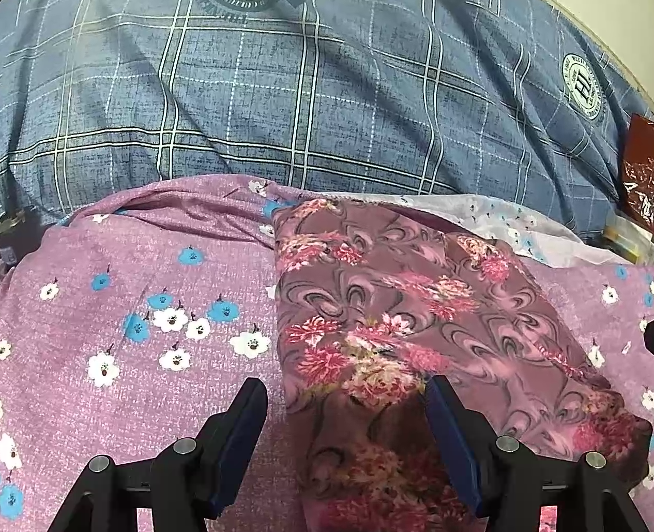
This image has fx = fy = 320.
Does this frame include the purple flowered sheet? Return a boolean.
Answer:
True
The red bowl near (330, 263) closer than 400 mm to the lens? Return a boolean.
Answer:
No red bowl visible
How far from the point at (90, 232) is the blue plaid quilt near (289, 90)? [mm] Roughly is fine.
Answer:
Approximately 276 mm
